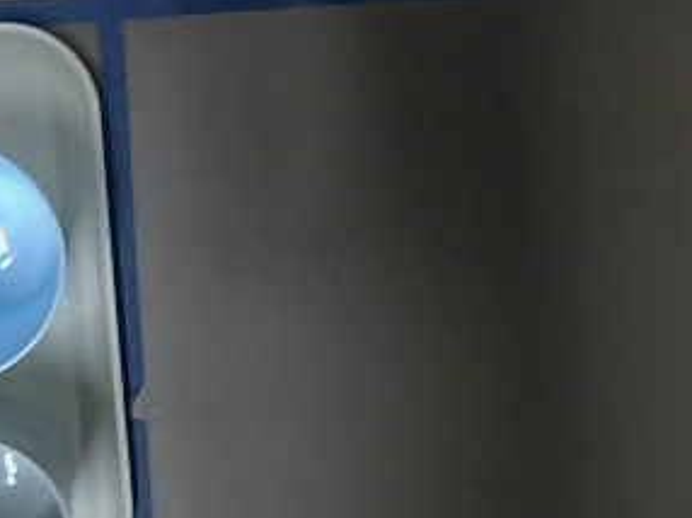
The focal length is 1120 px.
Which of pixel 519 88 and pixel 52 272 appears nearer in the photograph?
pixel 52 272

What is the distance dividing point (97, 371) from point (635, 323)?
0.702 feet

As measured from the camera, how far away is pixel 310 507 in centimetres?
45.3

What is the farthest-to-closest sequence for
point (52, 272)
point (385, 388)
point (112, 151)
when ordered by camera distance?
point (385, 388) > point (112, 151) > point (52, 272)

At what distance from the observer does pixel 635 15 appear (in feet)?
1.465

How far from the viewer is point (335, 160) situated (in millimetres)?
437

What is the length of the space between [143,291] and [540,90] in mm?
171

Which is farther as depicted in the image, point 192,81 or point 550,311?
point 550,311

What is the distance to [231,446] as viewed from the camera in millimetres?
445

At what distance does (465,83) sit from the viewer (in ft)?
1.445

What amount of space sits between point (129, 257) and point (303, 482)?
0.115 metres

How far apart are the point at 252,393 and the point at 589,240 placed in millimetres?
145

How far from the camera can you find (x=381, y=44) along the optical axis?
1.424ft

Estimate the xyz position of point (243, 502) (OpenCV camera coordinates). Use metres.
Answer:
(-0.041, 0.098, 0.449)

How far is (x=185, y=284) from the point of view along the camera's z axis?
17.10 inches

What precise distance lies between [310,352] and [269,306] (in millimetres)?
25

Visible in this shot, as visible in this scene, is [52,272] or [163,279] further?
[163,279]

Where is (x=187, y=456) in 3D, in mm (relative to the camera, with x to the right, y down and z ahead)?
(-63, 79, 443)

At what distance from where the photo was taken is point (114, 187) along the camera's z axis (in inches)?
16.75

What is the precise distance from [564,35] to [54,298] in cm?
22.1

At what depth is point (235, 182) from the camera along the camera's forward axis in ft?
1.419

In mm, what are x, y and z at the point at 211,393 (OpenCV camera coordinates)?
(-53, 53, 441)

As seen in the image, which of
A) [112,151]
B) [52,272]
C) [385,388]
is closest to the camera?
[52,272]
